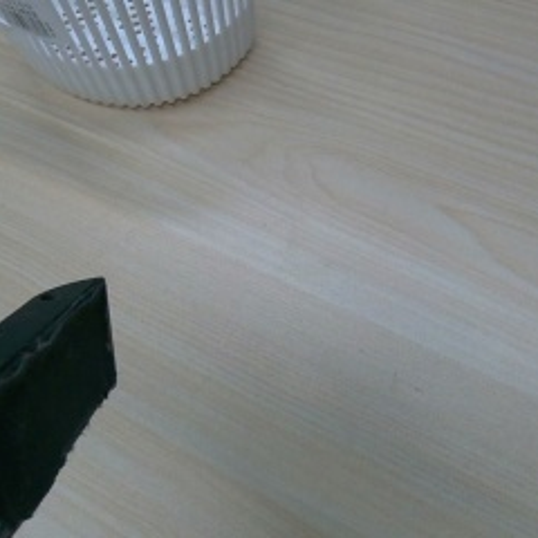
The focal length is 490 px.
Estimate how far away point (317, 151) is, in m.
0.252
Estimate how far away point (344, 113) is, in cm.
26.4
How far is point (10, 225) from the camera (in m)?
0.237
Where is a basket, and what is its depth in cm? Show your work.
Position in the image: (133, 52)
Edge pixels: (23, 53), (243, 53)
Size in the image = 243 − 23 = 220 px
Actual size ≈ 11.4 cm
Depth = focal length × actual size ÷ size in the image = 490 × 11.4 ÷ 220 = 25.4 cm
